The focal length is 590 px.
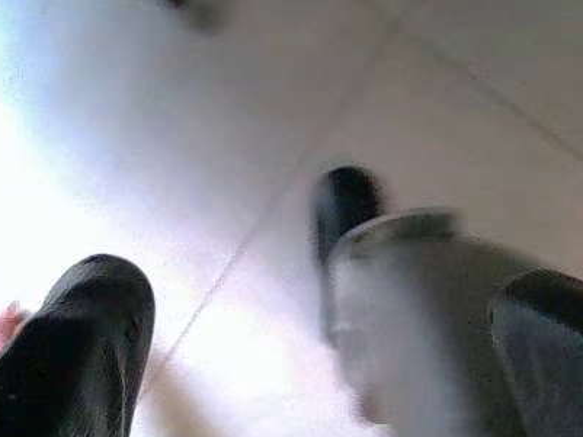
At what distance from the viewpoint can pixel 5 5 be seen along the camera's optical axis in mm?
633

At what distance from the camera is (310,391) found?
645mm

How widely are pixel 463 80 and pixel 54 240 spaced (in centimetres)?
46.9

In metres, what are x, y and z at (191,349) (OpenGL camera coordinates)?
(-0.112, -0.146, -0.649)

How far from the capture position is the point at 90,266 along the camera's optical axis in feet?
0.32

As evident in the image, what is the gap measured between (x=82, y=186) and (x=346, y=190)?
28.5 centimetres

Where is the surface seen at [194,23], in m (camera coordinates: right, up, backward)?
(-0.100, 0.200, -0.623)

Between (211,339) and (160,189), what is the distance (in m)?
0.17

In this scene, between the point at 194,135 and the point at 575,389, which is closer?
the point at 575,389

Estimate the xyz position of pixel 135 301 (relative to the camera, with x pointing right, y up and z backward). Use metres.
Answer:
(-0.025, -0.013, -0.093)

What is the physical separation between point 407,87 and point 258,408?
0.38m

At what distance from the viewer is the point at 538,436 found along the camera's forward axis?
0.286 ft

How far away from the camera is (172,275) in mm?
645

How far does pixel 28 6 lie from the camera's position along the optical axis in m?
0.63

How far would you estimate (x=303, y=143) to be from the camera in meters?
0.63

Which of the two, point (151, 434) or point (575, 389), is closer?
point (575, 389)

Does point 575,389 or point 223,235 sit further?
point 223,235

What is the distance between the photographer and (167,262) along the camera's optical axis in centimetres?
64.5

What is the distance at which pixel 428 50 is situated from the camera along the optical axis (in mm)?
620

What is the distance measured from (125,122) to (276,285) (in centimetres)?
23.7

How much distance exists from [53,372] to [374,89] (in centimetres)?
58.9
